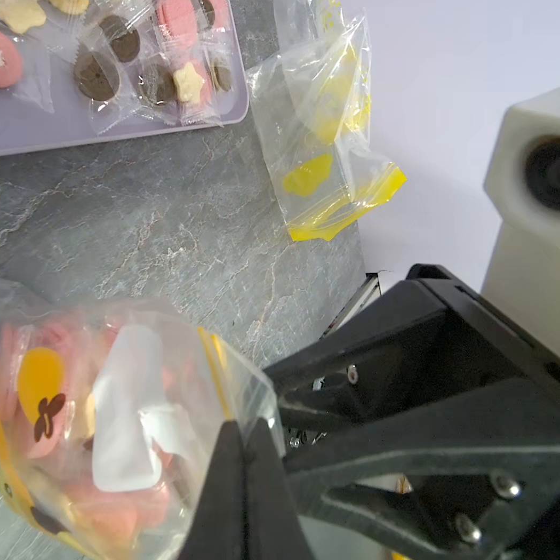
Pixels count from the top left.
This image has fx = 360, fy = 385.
Forward distance along the gripper's axis, fingertips to the ziploc bag @ (333,178)? I need it in centimeters. Roughly is fine. Digits only.
33
Work out how far left or right the ziploc bag @ (333,178) is from the claw. I need it in centimeters. Roughly is fine. Digits only. Positive means left.
-11
